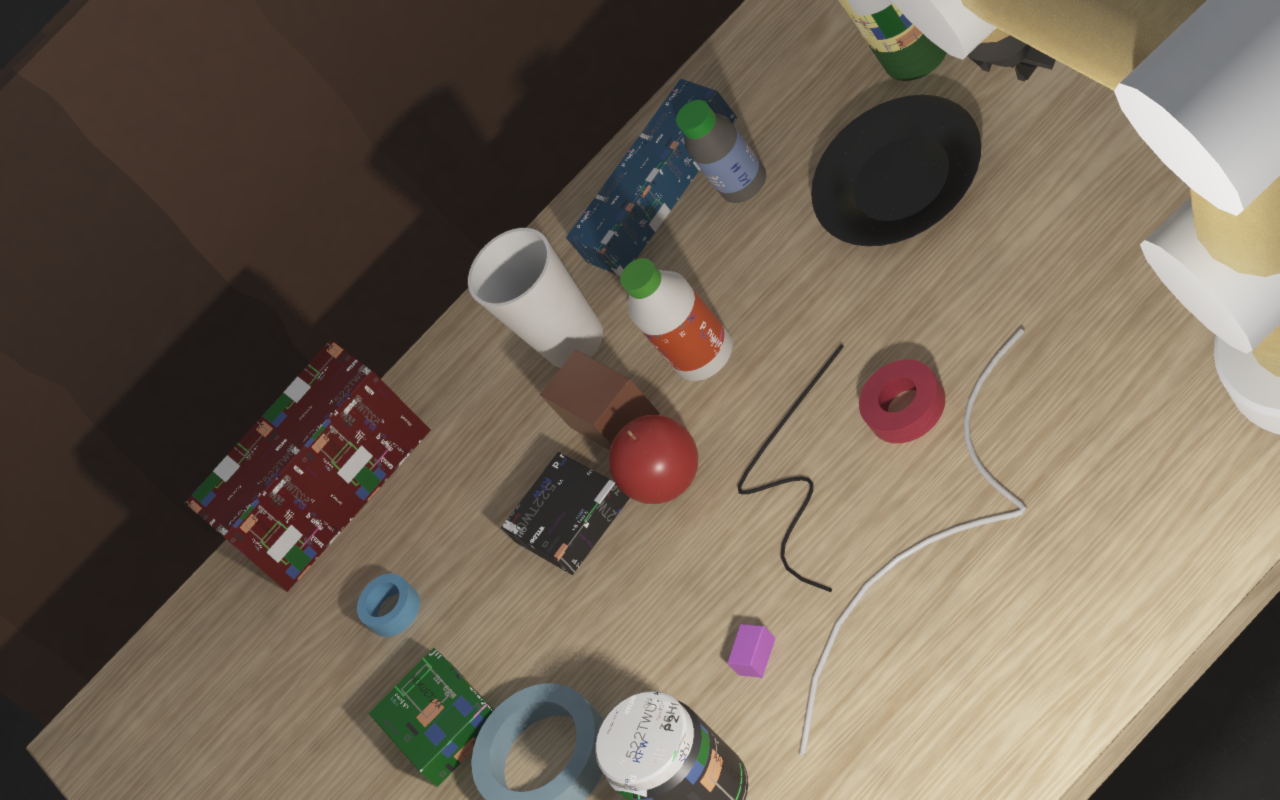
[request] What's the depth to the bottle at (721, 152)?
[reply] 2.48 meters
[request] Tell me the distance from the viewpoint to the surface at (166, 226).
[reply] 2.67 meters
[request] What's the spatial distance between the block at (595, 399) and the bottle at (721, 152)?
[reply] 0.24 meters
[request] Checking: how far is the surface at (660, 739) from the cup at (534, 295)?
[reply] 0.45 meters
[request] For the log: distance between the surface at (566, 326) and the surface at (166, 226)?
[reply] 0.42 meters
[request] Report the point-to-point distance between the surface at (837, 632) and the surface at (693, 546).
[reply] 0.16 meters
[request] Between the surface at (519, 532) and the surface at (985, 279), how far is it?
[reply] 0.42 meters
[request] 1.6 meters: is the block at (595, 399) farther than that from the camera?
[reply] Yes
